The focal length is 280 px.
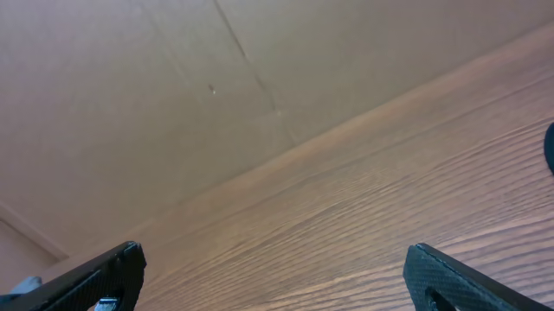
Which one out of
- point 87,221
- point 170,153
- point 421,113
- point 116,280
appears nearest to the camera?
point 116,280

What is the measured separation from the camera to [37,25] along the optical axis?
566 mm

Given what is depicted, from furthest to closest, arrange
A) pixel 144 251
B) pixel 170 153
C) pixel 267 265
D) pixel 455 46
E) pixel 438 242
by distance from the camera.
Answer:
pixel 170 153 → pixel 144 251 → pixel 455 46 → pixel 267 265 → pixel 438 242

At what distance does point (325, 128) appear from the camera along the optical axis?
62.4 centimetres

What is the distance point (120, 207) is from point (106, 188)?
0.215 ft

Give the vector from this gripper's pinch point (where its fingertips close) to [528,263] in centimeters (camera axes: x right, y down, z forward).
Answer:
(19.9, 5.1, 12.3)

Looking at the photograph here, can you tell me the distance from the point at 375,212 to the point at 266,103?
1.149ft

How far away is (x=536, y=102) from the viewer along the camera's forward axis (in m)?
0.354

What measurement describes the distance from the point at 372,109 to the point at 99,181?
2.300 ft

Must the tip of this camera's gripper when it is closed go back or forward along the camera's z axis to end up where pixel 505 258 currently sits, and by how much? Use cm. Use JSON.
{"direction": "forward", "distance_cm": 13.4}

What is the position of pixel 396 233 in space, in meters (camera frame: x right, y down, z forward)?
(0.133, 0.087, 0.307)

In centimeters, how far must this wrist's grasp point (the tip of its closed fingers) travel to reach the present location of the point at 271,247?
32.3

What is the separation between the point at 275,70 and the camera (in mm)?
579

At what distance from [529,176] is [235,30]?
0.507m

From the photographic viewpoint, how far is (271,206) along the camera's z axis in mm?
493

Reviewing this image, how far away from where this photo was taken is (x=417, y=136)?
42.8 centimetres

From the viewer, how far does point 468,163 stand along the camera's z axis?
13.08 inches

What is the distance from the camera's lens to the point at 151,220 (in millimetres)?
752

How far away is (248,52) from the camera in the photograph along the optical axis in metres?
0.568

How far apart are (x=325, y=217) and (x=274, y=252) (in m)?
0.086

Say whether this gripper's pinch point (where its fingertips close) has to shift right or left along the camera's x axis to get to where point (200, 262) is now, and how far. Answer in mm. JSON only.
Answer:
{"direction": "left", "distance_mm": 124}

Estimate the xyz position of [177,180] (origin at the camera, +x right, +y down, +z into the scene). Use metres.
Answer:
(-0.246, 0.066, 0.714)

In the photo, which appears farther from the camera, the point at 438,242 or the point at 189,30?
the point at 189,30

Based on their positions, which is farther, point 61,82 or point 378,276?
point 61,82

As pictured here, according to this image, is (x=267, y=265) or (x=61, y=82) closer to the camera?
(x=267, y=265)

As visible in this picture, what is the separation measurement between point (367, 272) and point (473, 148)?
0.210 metres

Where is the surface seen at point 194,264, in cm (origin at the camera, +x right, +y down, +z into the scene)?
(-13.5, 18.6, 47.0)
